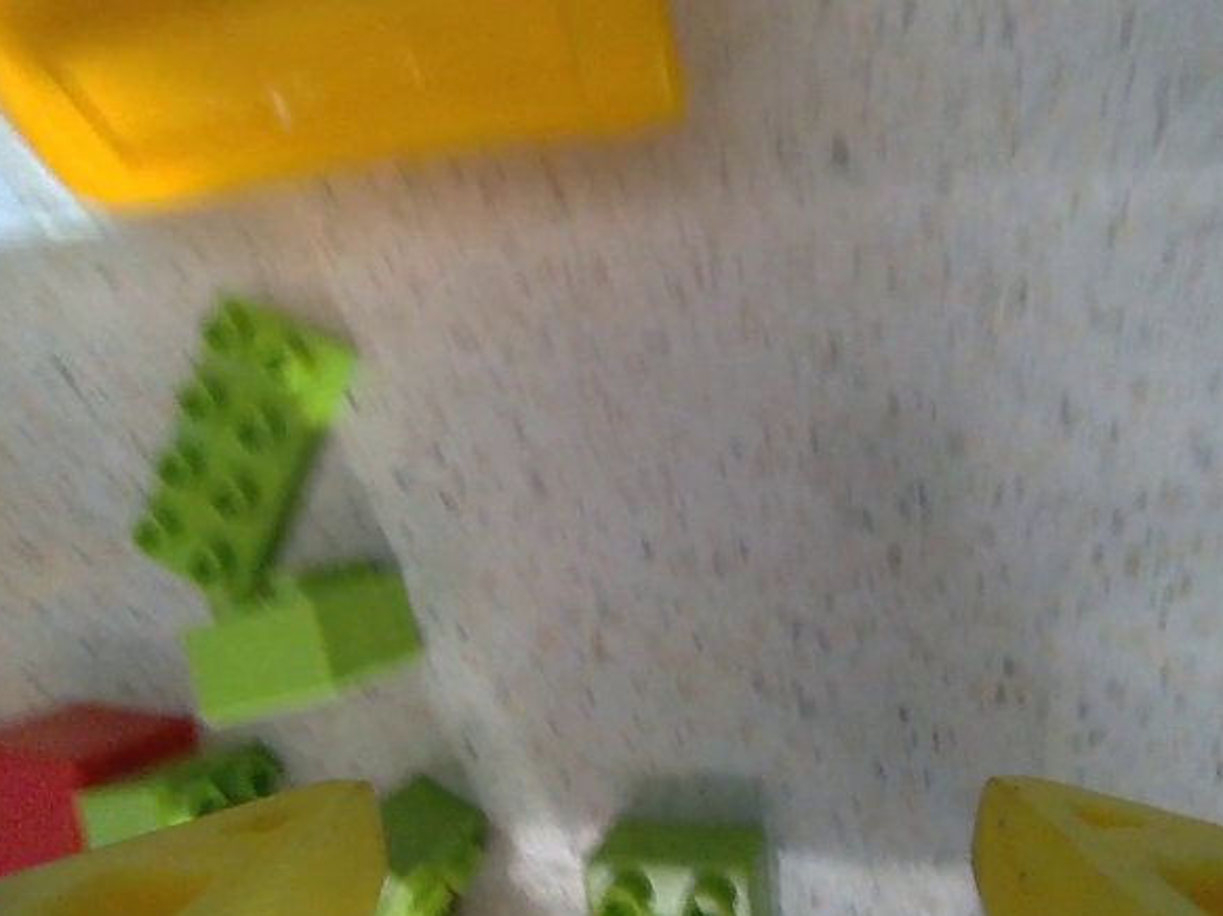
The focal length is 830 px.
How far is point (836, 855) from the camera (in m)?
0.160
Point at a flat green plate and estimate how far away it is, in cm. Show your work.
Position in the image: (236, 443)
Edge pixels: (194, 583), (291, 316)
Span in pixels = √((291 - 194)² + (583 - 316)²) = 284 px
Real span ≈ 6.2 cm
Distance from the camera = focal length · real span / span in pixels = 830 · 6.2 / 284 = 18.1 cm
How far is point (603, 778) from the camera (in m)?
0.172
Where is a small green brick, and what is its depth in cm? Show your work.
Position in the image: (680, 904)
Edge pixels: (590, 913), (769, 913)
Span in pixels = 769 - 590 = 179 px
Real span ≈ 3.4 cm
Distance from the camera = focal length · real span / span in pixels = 830 · 3.4 / 179 = 15.8 cm
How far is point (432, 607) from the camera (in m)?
0.179
